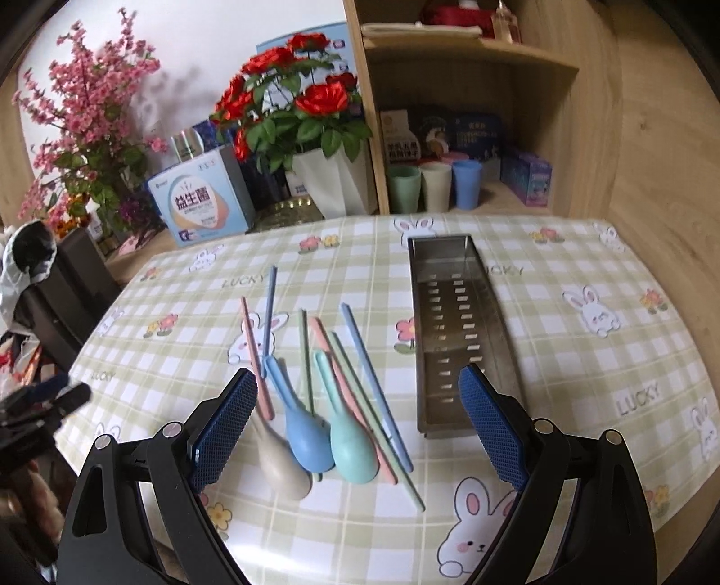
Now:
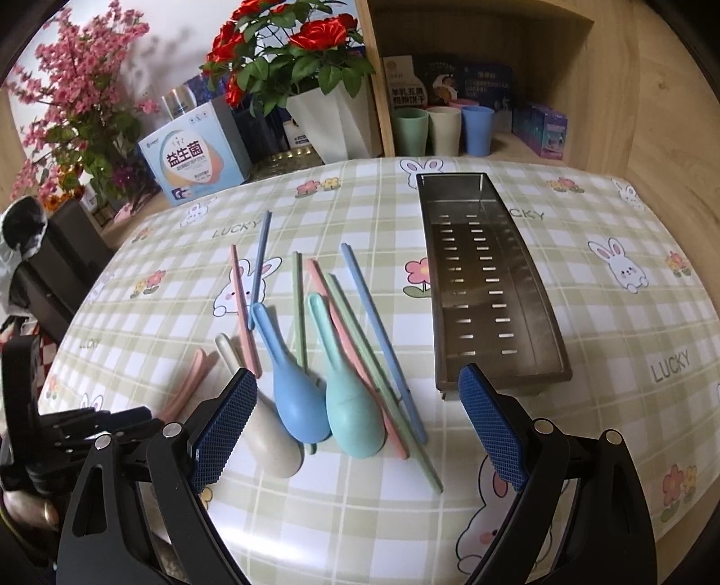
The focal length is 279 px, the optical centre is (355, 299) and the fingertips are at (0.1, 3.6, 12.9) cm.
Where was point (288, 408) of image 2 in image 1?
[299, 444]
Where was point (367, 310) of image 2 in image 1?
[363, 364]
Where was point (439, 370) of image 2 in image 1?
[421, 411]
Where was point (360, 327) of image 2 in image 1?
[358, 378]
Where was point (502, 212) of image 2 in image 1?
[483, 274]
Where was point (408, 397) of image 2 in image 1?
[397, 435]
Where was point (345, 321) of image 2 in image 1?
[345, 373]
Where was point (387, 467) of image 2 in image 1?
[380, 491]
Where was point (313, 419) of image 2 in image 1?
[319, 453]
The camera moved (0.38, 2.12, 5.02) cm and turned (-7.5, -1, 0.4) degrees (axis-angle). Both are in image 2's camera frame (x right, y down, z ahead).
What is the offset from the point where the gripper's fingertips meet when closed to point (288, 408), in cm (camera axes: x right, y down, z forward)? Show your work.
Match in image 1: (299, 444)
Lens distortion: too large to triangulate
Estimated depth ≈ 18.8 cm
Right of the camera ≈ -4.8 cm
Down from the camera ≈ 8.0 cm
From the fingertips = (right, down, depth) - fingertips = (-4.8, 8.0, 18.8) - (0.1, 3.6, 12.9) = (-4.9, 4.4, 5.9) cm
Between the fingers? no
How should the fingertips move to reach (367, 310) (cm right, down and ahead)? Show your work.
Match in image 1: (363, 364)
Lens distortion: too large to triangulate
Estimated depth ≈ 25.5 cm
Right of the camera = (x - centre x) · depth / focal length = (367 - 355) · 25.5 / 279 = 1.1 cm
Down from the camera = (y - centre y) · depth / focal length = (310 - 299) · 25.5 / 279 = 1.0 cm
From the fingertips = (right, down, depth) - fingertips = (1.1, 1.0, 25.5) - (0.1, 3.6, 12.9) = (1.0, -2.6, 12.6) cm
Between the fingers? no
